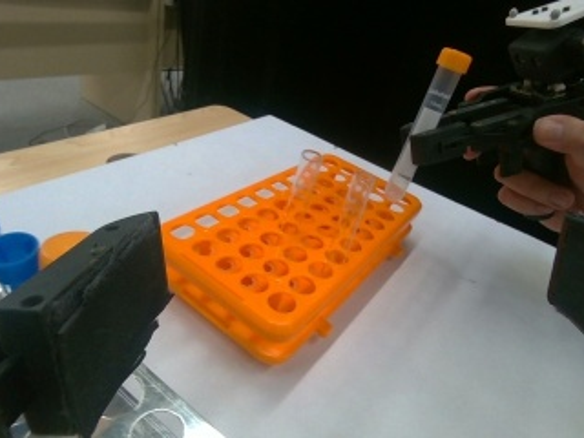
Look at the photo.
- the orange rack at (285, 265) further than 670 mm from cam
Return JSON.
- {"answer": false}
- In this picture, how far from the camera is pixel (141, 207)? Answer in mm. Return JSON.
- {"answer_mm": 377}
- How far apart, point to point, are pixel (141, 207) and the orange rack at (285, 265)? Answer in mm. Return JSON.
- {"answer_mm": 173}
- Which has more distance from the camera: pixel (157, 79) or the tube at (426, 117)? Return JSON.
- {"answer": "pixel (157, 79)"}
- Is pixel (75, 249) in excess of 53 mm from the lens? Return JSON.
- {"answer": true}
